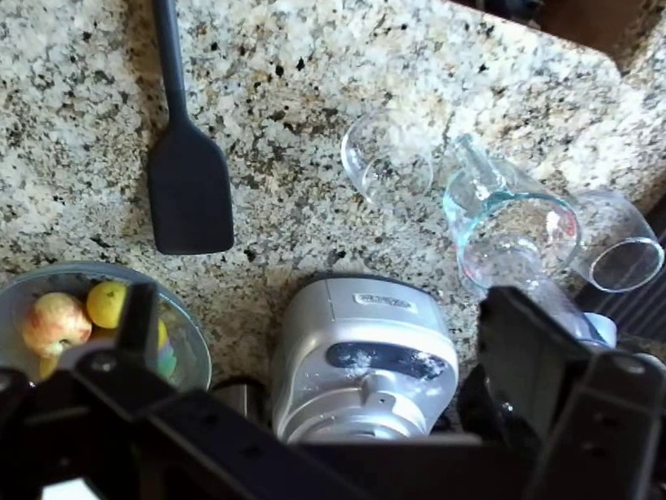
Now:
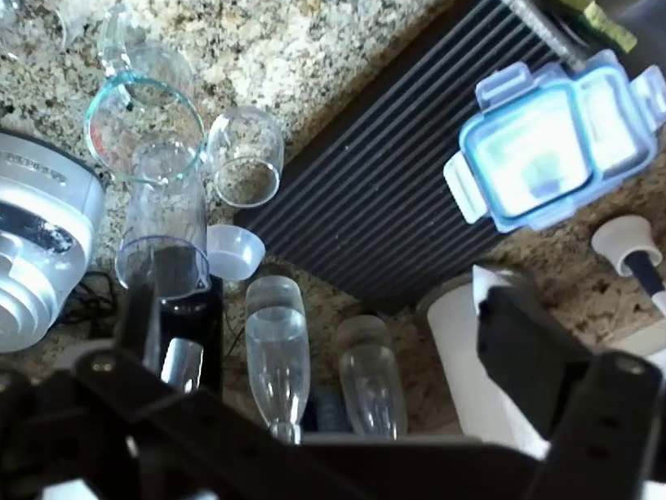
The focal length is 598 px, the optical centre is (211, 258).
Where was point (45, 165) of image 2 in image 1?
[393, 297]
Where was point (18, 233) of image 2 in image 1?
[392, 368]
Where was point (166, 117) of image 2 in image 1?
[495, 222]
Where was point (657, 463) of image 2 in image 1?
on the gripper
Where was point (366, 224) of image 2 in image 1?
out of view
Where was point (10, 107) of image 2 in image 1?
[341, 252]
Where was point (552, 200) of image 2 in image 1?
out of view
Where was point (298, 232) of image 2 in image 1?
[653, 303]
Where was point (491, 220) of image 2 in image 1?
out of view
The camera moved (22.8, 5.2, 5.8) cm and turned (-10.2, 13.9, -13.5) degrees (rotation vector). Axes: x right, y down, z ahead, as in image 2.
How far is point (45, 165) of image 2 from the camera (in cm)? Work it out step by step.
Match in image 1: (393, 297)
Lens distortion: small
Without the rotation = (393, 297) rotated by (10.2, -13.9, 13.5) degrees = (242, 214)
Disparity in x = 242 - 45 = 197 px
Pixels from centre = 242 - 211 = 31 px
Depth = (focal length * move right - pixels from centre * move ahead) / disparity = (598 * 22.8 - 31 * 5.8) / 197 = (13634.4 - 179.8) / 197 = 13454.6 / 197 = 68.3 cm
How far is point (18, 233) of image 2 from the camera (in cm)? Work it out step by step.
Match in image 1: (392, 368)
Lens distortion: small
Without the rotation = (392, 368) rotated by (10.2, -13.9, 13.5) degrees = (224, 279)
Disparity in x = 224 - 18 = 206 px
Pixels from centre = 224 - 211 = 13 px
Depth = (focal length * move right - pixels from centre * move ahead) / disparity = (598 * 22.8 - 13 * 5.8) / 206 = (13634.4 - 75.4) / 206 = 13559 / 206 = 65.8 cm
